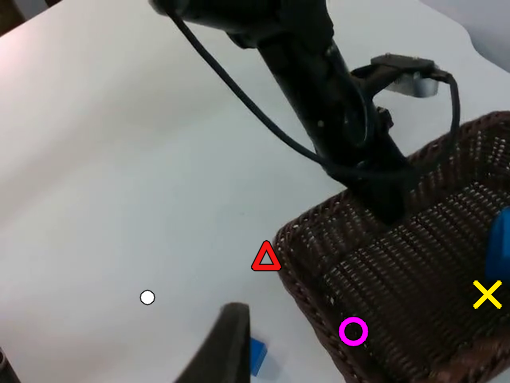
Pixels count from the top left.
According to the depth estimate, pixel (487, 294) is forty-eight centimetres from the camera.
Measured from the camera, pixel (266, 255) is fifty-four centimetres away.
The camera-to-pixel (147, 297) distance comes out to fifty-two centimetres.
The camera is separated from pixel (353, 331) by forty-seven centimetres.
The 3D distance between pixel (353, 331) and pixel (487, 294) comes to fourteen centimetres.
